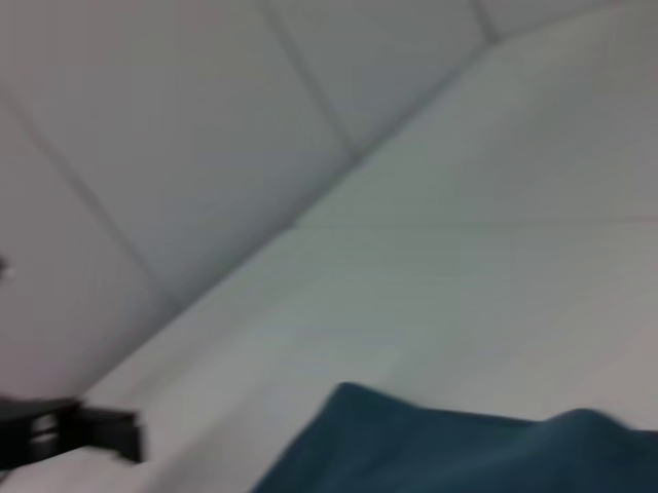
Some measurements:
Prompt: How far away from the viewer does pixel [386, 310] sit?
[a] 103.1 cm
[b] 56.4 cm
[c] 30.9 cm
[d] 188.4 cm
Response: [b] 56.4 cm

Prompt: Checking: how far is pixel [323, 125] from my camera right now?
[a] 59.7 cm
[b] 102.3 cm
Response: [b] 102.3 cm

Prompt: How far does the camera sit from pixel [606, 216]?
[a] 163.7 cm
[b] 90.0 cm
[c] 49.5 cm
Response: [c] 49.5 cm

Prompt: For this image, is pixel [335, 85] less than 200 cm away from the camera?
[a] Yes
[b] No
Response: [a] Yes

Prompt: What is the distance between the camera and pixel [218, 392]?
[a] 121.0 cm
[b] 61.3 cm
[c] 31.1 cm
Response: [b] 61.3 cm

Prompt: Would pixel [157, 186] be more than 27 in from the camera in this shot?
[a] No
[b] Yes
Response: [b] Yes

